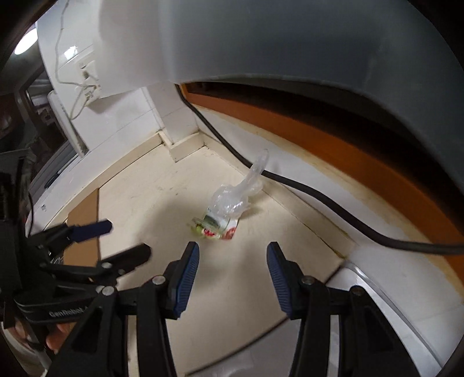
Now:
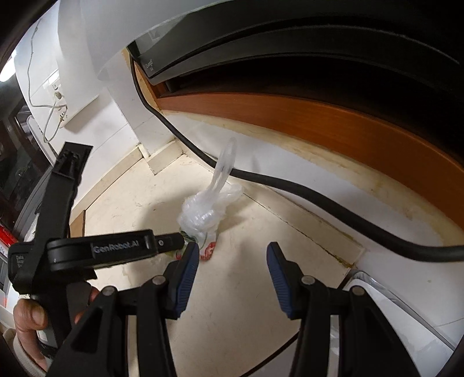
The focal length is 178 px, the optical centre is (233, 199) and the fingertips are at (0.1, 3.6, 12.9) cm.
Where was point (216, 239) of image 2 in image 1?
[237, 225]
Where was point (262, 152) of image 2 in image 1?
[284, 159]
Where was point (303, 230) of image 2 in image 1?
[308, 224]
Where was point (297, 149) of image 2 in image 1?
[315, 163]
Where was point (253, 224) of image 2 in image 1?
[268, 215]
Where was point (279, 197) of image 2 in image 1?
[290, 193]
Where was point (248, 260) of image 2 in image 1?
[262, 244]
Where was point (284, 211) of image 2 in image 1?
[294, 207]
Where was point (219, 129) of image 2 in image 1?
[251, 135]
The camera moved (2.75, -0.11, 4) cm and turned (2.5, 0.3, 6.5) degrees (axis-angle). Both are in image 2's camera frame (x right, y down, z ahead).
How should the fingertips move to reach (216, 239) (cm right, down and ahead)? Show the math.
Same point in image 1: (237, 225)
Lens distortion: small
With the camera's turn undone = (237, 225) rotated by (-2.5, -0.3, -6.5) degrees = (239, 232)
Disparity in x = 239 − 216 = 23 px
Pixels from centre = 239 − 233 = 6 px
Depth = (focal length × move right − pixels from centre × move ahead) ÷ disparity = (178 × 2.75 − 6 × 4) ÷ 23 = (489.5 − 24) ÷ 23 = 465.5 ÷ 23 = 20.2 cm
Right of the camera = (x − centre x) × depth ÷ focal length = (216 − 233) × 20.2 ÷ 178 = -1.9 cm
Down from the camera = (y − centre y) × depth ÷ focal length = (239 − 199) × 20.2 ÷ 178 = 4.5 cm
Offset = (right, down, depth) − fingertips = (-1.9, 4.5, 20.2) − (0.1, 3.6, 12.9) = (-2.0, 0.9, 7.3) cm
Between the fingers? no
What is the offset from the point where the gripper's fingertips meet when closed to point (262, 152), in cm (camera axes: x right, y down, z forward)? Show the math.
Same point in image 1: (284, 159)
Lens distortion: too large to triangulate
Estimated depth ≈ 15.1 cm
Right of the camera = (x − centre x) × depth ÷ focal length = (262 − 233) × 15.1 ÷ 178 = 2.5 cm
Down from the camera = (y − centre y) × depth ÷ focal length = (152 − 199) × 15.1 ÷ 178 = -4.0 cm
Offset = (right, down, depth) − fingertips = (2.5, -4.0, 15.1) − (0.1, 3.6, 12.9) = (2.4, -7.6, 2.2) cm
Between the fingers? no
